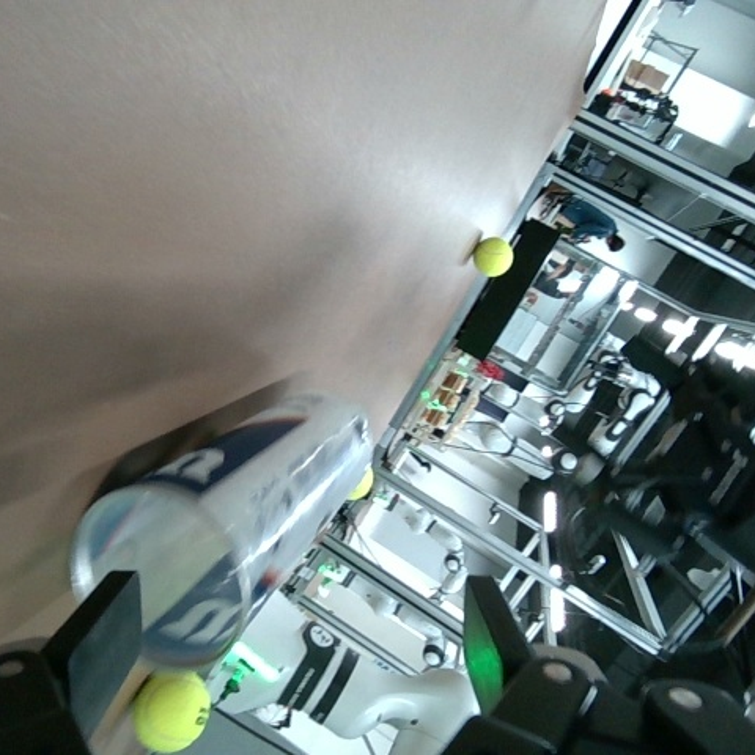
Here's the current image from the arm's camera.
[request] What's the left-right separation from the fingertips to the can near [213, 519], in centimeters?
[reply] left 3.4 cm
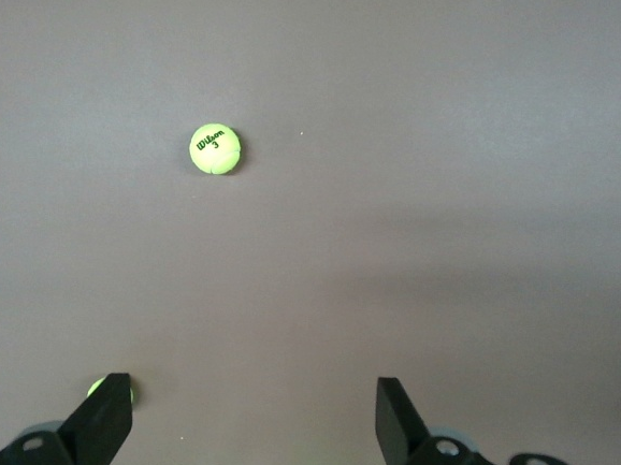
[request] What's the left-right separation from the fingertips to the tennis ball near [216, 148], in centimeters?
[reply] left 7.7 cm
